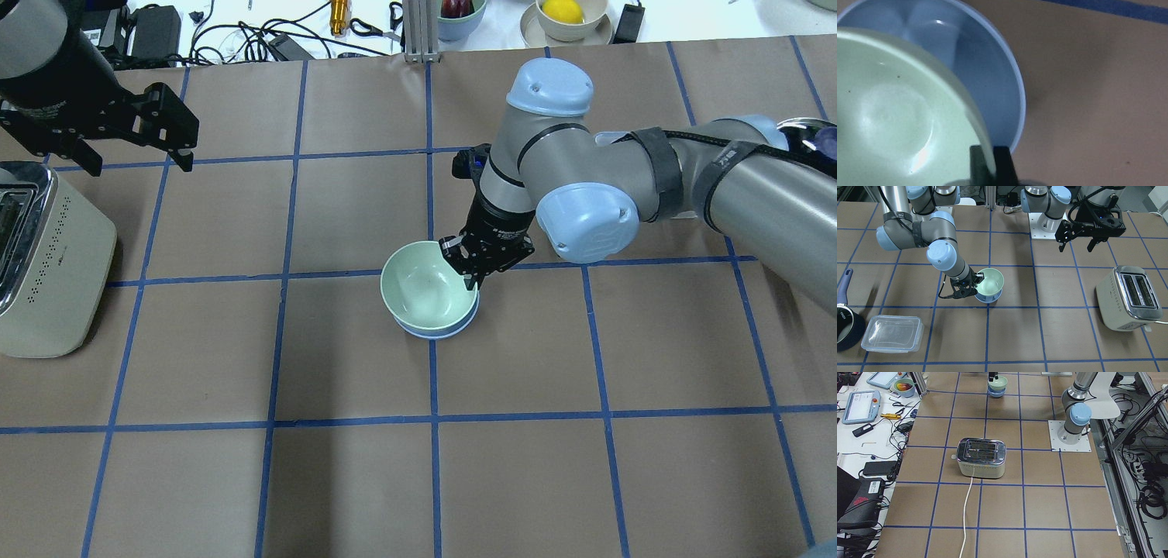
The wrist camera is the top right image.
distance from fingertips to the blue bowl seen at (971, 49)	91 mm.
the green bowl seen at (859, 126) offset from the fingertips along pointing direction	30 mm.
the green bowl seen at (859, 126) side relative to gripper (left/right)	Left.
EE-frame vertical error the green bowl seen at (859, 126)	10 mm up.
